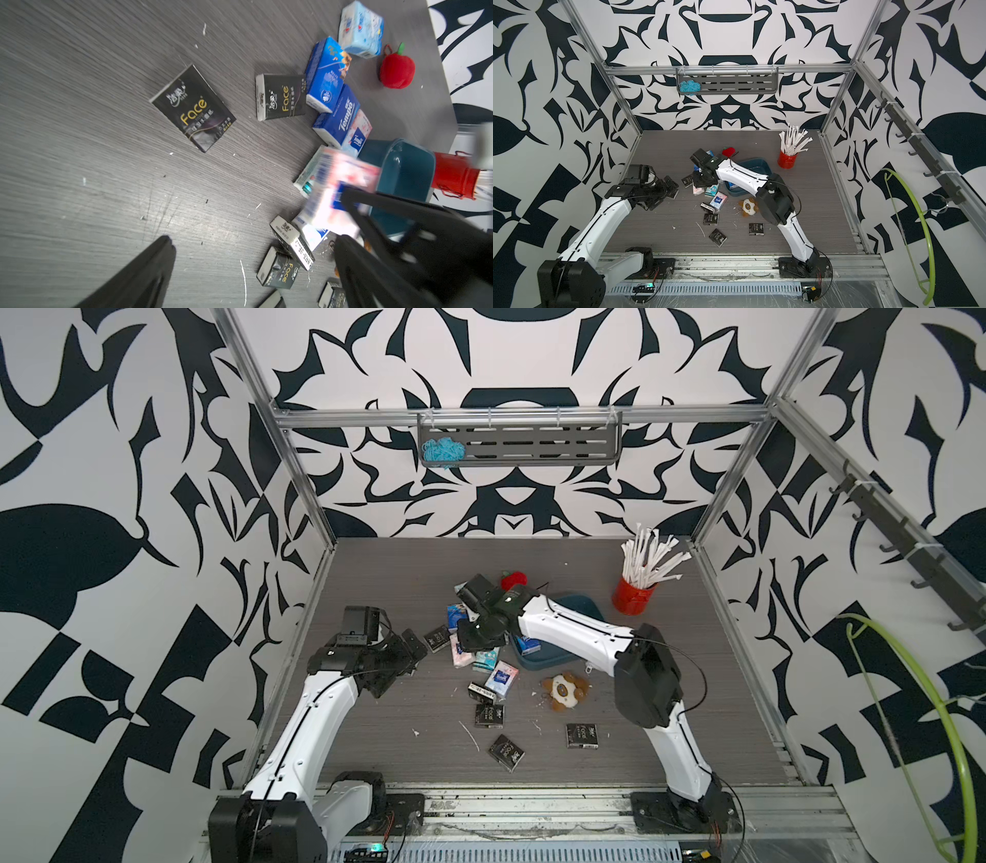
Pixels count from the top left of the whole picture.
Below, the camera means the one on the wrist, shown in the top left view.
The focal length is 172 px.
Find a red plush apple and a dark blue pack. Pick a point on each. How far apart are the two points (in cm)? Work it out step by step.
Red plush apple: pixel (397, 68), depth ≈ 29.7 cm
Dark blue pack: pixel (326, 75), depth ≈ 21.6 cm
Offset across the image ≈ 16.5 cm
Depth offset = 29.7 − 21.6 = 8.1 cm
Total distance = √(offset across the image² + depth offset²) = √(16.5² + 8.1²) = 18.4 cm
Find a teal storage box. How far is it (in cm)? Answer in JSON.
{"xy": [405, 170], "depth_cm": 39.9}
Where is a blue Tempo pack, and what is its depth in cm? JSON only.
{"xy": [337, 117], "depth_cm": 24.2}
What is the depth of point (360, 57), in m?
0.288
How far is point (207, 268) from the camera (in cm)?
21.4
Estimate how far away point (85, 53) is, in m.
0.131
